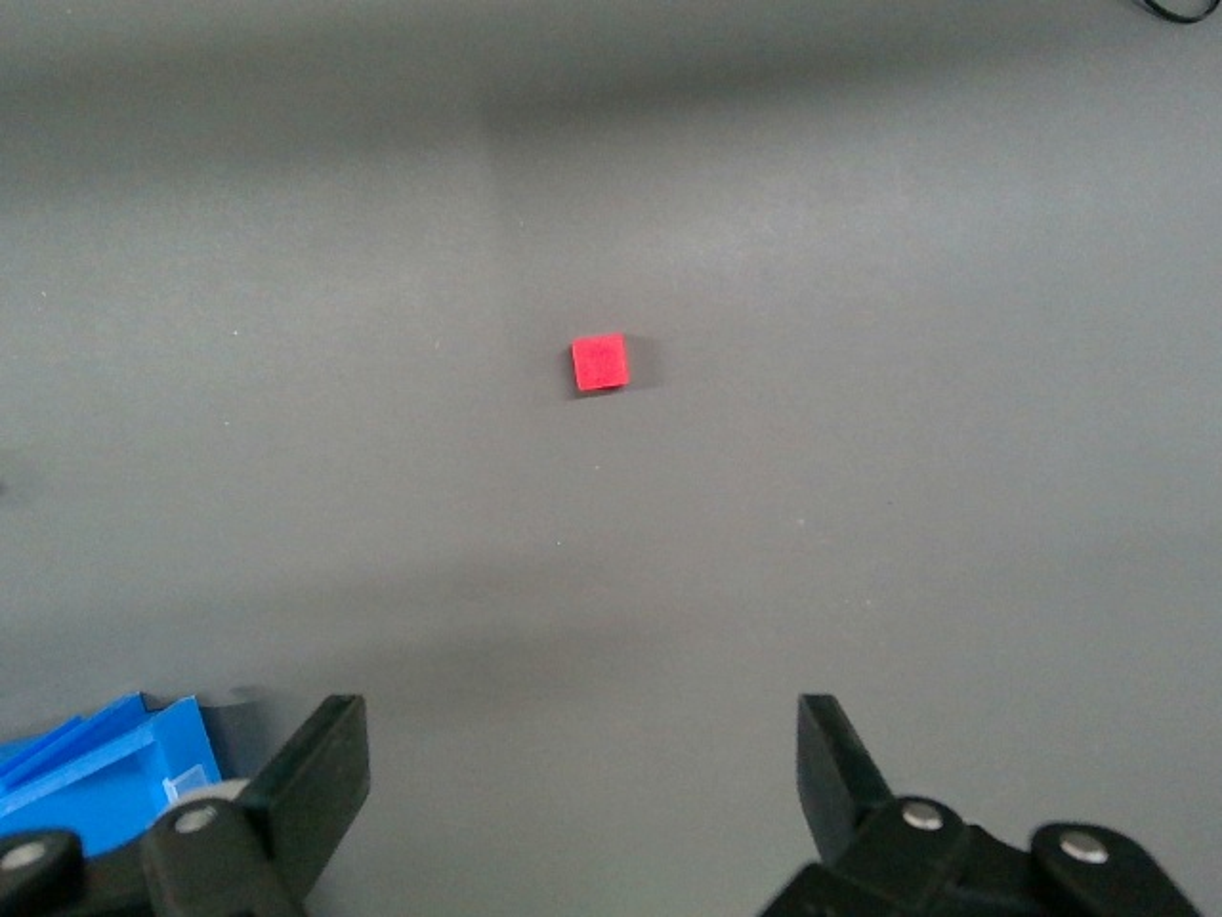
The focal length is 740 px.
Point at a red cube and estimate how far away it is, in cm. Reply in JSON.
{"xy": [600, 358], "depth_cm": 53.8}
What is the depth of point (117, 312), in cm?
55.6
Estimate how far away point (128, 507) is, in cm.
58.0
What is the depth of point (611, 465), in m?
0.568
